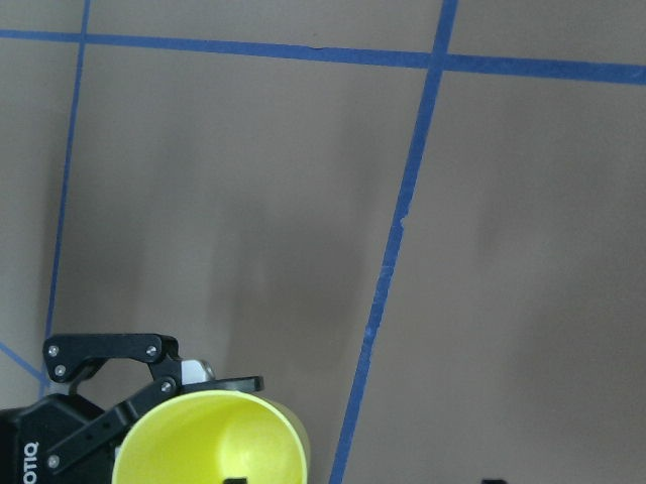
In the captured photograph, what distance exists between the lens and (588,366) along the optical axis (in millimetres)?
258

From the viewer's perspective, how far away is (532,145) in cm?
26.9

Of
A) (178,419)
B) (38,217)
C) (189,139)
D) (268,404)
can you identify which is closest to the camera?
(268,404)

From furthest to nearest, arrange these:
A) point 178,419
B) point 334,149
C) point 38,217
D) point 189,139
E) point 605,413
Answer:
1. point 38,217
2. point 189,139
3. point 334,149
4. point 605,413
5. point 178,419

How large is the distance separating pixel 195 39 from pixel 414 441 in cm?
37.0

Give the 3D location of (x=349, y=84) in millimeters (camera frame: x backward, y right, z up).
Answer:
(-330, 19, 111)

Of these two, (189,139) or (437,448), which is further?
(189,139)

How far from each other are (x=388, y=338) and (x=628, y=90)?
0.20 meters

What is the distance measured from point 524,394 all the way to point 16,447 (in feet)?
0.90

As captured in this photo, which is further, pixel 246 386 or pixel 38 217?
pixel 38 217

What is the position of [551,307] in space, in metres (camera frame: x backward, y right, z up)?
(-0.267, 0.131, -0.038)

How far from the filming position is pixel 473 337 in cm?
29.0

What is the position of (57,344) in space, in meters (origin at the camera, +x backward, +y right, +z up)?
(-0.233, -0.134, -0.052)

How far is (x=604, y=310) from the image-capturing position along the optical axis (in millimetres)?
253

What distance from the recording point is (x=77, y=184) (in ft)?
1.68

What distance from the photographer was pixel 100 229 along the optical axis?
1.614 ft

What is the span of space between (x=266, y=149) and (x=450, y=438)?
0.812 feet

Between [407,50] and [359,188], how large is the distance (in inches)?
3.76

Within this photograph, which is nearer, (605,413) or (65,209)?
(605,413)

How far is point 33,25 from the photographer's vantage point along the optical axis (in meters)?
0.55

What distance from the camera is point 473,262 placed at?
28.9 cm

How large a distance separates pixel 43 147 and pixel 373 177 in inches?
16.93

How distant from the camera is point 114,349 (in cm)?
23.1
